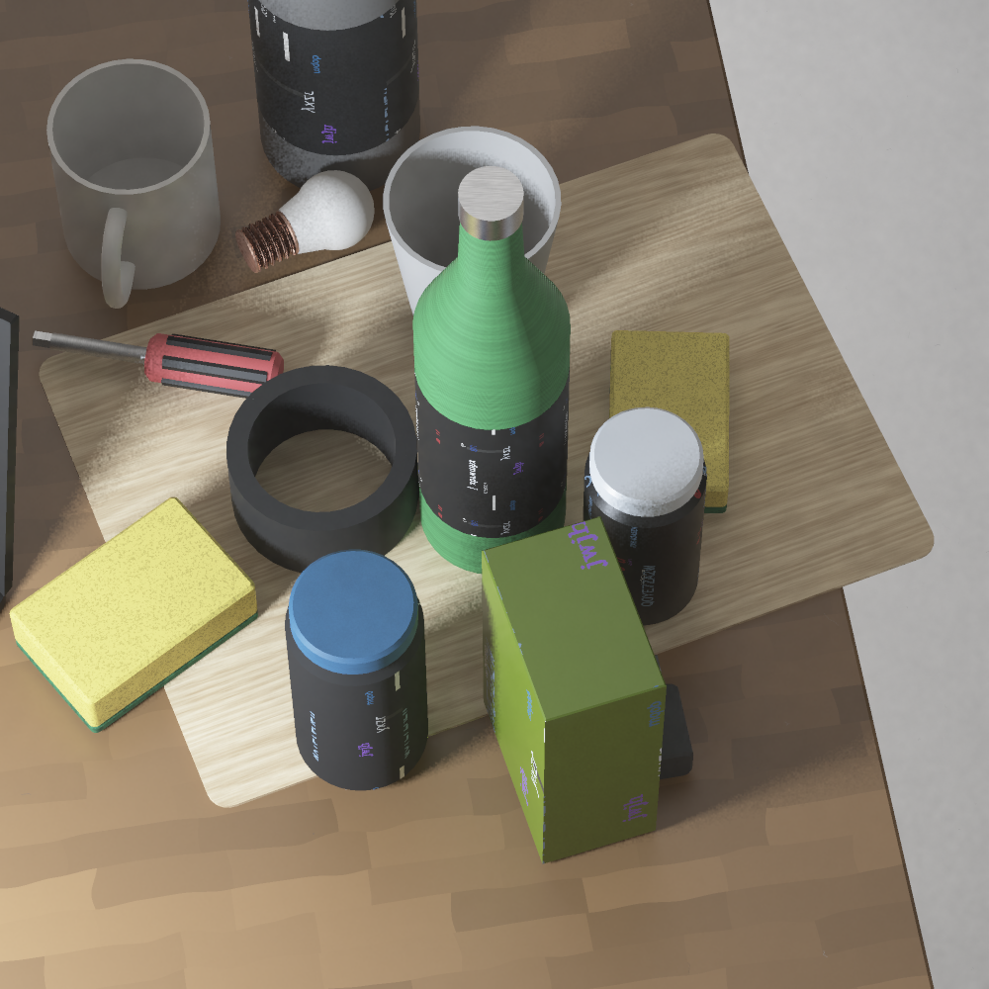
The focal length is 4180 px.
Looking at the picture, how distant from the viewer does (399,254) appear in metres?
2.14

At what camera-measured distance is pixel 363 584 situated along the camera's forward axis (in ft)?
6.53

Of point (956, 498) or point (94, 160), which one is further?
point (956, 498)

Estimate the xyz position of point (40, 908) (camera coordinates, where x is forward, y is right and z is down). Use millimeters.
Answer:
(2069, -225, 205)

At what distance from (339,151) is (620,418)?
275mm

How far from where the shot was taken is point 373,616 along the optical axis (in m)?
1.98

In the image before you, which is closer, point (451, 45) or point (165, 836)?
point (165, 836)

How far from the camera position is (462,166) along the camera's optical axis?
2181mm

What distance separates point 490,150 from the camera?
2170mm

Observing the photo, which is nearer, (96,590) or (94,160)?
(96,590)

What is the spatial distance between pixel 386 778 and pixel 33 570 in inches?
8.85

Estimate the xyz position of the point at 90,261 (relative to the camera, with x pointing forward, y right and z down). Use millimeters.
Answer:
(2234, -216, -124)

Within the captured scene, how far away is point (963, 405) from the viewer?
2.96 meters

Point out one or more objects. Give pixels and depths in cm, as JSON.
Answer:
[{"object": "sponge", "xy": [134, 614], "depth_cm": 210.5}, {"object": "jar", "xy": [650, 504], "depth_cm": 202.9}]

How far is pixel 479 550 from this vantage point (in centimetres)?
213.4

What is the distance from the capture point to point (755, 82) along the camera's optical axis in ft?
10.16

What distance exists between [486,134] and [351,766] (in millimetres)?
341

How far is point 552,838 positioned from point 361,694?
0.13 metres
